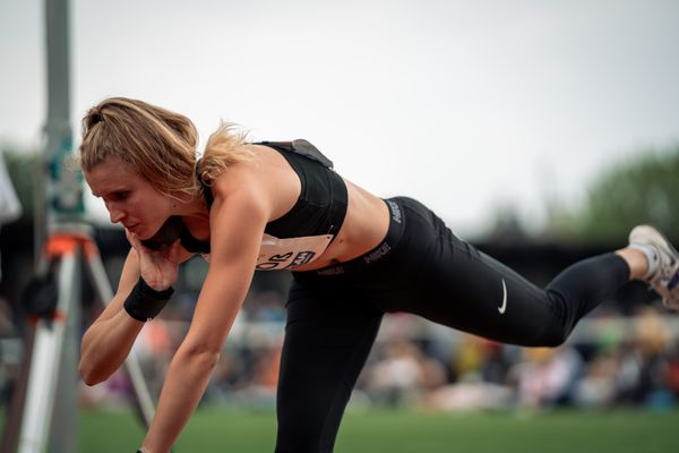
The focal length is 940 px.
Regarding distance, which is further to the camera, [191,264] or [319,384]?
[191,264]

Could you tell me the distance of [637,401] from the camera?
591 inches

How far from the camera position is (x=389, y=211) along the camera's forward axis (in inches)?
152

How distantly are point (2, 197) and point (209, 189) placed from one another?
2710 mm

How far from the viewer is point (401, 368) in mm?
15977

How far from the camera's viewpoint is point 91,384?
346cm

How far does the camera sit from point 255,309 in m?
18.7

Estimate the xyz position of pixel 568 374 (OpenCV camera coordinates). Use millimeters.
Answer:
(3652, 2354, 15016)

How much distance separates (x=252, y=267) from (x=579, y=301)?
6.22 feet

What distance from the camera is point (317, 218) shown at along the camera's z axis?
11.2ft

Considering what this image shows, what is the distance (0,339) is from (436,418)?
742cm

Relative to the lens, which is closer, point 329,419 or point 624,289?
point 329,419

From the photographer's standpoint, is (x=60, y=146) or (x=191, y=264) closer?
(x=60, y=146)

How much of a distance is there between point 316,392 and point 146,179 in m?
1.25

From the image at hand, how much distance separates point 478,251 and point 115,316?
5.17ft

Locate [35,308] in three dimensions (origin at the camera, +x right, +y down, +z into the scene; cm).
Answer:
(-144, 39, 446)

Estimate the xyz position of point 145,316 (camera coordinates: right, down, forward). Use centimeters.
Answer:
(-68, 32, 332)

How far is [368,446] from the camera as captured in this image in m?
8.70

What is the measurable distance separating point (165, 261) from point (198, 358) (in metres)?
0.58

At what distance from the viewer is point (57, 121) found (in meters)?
4.95

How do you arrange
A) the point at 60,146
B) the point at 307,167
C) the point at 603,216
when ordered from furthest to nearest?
the point at 603,216 > the point at 60,146 > the point at 307,167

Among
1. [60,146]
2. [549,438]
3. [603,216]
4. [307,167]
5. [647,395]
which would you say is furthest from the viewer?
[603,216]

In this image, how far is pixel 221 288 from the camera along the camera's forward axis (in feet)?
9.37
